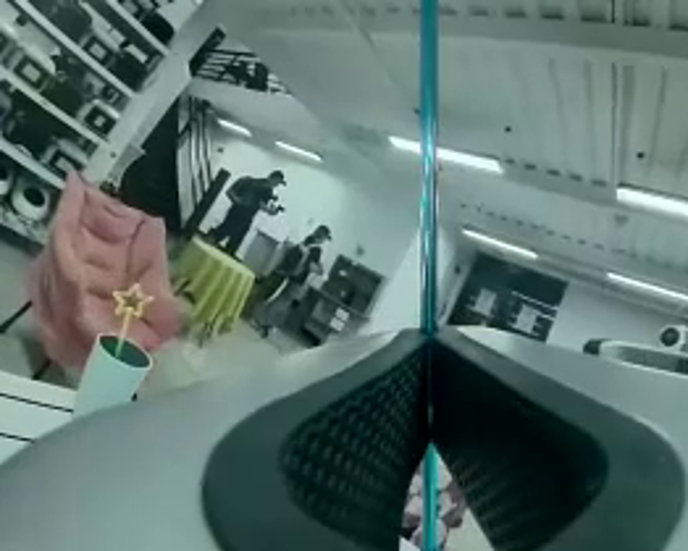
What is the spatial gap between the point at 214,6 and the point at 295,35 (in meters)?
0.909

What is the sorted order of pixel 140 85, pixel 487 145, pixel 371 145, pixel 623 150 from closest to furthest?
pixel 623 150
pixel 140 85
pixel 487 145
pixel 371 145

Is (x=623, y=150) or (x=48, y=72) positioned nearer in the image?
(x=48, y=72)

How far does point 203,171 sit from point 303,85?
109.59 inches

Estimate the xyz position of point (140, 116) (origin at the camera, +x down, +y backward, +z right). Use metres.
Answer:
(-1.208, -3.022, -1.744)

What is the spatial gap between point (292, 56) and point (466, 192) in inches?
122.42

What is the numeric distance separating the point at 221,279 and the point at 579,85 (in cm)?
313.8

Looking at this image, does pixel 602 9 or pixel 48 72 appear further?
pixel 48 72

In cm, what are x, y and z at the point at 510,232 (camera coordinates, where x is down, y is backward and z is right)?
(-55.5, -557.0, 245.5)

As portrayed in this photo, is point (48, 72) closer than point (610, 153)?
Yes

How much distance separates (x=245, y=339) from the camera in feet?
14.514

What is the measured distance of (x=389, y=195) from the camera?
5.540m

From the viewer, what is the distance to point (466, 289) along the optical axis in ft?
20.081

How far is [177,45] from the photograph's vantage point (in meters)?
3.126

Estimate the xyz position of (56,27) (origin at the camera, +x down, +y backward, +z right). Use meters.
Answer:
(-1.530, -2.172, -2.115)

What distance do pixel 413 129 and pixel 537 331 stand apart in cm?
361.5

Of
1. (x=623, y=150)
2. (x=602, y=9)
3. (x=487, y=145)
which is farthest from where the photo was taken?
(x=487, y=145)

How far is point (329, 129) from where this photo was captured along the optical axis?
5.380m

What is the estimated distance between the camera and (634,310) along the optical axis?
5.190m

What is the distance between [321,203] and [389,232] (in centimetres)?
107.8

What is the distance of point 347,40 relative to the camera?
115.16 inches

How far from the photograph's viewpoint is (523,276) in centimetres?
581.1

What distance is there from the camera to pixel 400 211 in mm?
5516
